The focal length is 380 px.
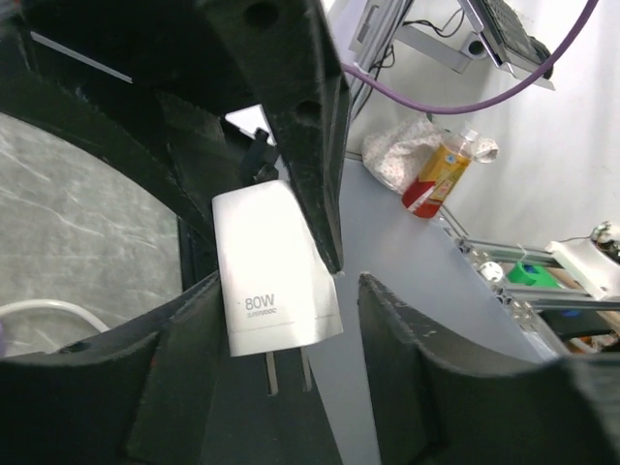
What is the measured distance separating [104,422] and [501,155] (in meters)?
1.256

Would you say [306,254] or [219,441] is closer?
[306,254]

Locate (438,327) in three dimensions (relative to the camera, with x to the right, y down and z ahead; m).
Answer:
(0.031, 0.022, 0.092)

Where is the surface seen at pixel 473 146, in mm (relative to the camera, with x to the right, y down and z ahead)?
(299, -160, 686)

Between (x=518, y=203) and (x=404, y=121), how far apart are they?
731 mm

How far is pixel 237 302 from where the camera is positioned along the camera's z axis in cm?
12.3

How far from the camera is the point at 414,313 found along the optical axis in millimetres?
101

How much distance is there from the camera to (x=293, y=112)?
0.104 meters

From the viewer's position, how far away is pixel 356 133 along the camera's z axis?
840mm

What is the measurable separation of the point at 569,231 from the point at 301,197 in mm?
1677

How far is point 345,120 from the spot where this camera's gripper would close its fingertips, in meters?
0.071

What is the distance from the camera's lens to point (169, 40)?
9.9 centimetres

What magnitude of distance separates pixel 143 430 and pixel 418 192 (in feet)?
2.308

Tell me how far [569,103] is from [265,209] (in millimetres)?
1254

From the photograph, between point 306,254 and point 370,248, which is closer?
point 306,254

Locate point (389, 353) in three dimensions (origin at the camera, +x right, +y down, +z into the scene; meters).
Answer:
(0.020, 0.029, 0.093)

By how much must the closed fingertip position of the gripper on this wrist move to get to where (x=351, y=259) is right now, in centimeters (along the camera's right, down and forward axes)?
(6.7, 1.7, 39.9)

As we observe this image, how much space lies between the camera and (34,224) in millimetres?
379

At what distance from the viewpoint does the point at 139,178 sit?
11.9 cm

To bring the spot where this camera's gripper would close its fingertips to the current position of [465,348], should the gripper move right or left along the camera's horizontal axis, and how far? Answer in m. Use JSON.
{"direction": "right", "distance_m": 0.038}

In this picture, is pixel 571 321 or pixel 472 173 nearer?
pixel 571 321

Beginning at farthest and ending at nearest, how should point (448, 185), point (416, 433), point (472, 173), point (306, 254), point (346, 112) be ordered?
point (472, 173) → point (448, 185) → point (346, 112) → point (306, 254) → point (416, 433)

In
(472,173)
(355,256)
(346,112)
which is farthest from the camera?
(472,173)

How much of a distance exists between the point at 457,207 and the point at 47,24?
126.0cm

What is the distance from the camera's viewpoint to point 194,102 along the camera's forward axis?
145 millimetres

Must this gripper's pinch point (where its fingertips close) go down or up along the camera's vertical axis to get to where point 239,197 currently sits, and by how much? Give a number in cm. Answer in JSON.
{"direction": "up", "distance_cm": 3.1}

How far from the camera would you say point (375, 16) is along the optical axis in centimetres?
63.5
